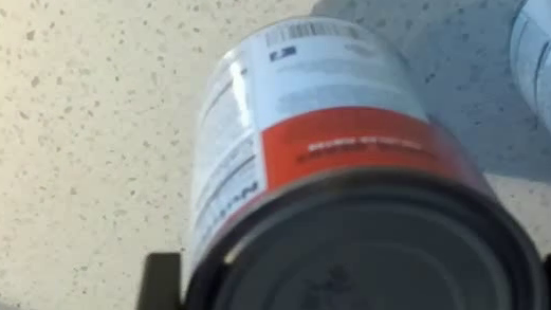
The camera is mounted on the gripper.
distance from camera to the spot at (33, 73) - 315mm.
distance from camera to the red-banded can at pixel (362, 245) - 149mm.
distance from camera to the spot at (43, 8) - 302mm.
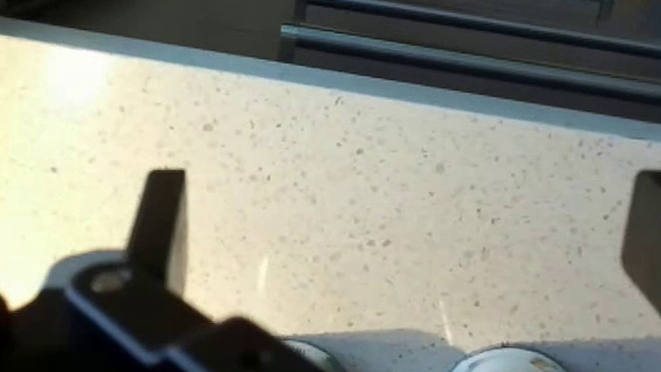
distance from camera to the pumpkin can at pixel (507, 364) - 436mm.
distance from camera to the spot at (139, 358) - 98mm.
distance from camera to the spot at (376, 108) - 407mm.
